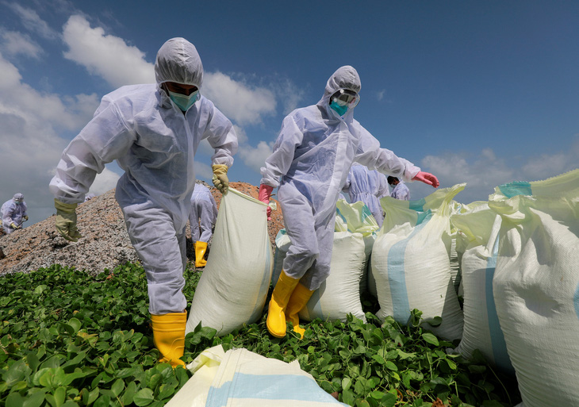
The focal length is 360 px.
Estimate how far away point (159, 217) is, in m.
1.656
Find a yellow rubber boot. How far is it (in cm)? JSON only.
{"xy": [280, 305], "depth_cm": 191.5}
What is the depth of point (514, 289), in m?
1.170
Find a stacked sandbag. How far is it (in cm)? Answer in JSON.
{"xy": [481, 285], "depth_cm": 142.0}
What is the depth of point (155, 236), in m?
1.627
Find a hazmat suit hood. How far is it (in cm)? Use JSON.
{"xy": [178, 63], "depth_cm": 153.5}
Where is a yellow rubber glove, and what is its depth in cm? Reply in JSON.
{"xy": [67, 220], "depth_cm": 171.3}
